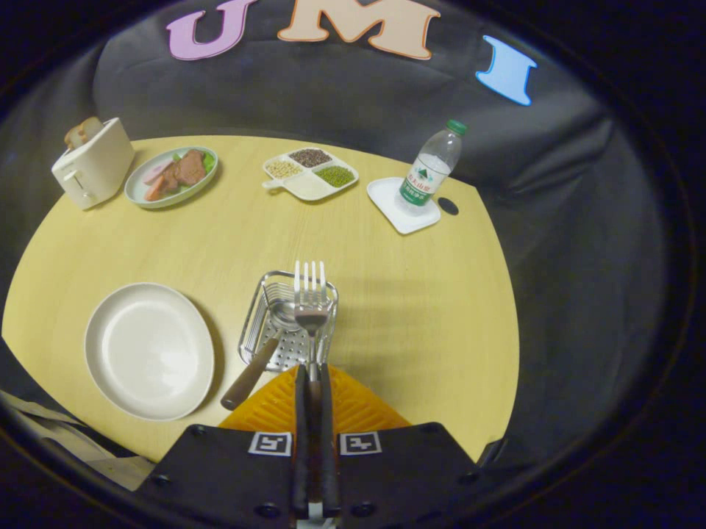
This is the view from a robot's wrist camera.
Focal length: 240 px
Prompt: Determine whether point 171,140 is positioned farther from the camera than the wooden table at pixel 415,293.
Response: Yep

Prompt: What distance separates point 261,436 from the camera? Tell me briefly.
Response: The camera is separated from point 261,436 by 56 mm.

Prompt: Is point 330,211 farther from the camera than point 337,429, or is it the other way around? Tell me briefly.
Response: Of point 330,211 and point 337,429, the one with the larger depth is point 330,211.

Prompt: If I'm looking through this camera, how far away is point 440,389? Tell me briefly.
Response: From where the picture was taken, point 440,389 is about 284 mm away.

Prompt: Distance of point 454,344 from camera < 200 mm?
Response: Nope

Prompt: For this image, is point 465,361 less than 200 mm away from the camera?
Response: Nope

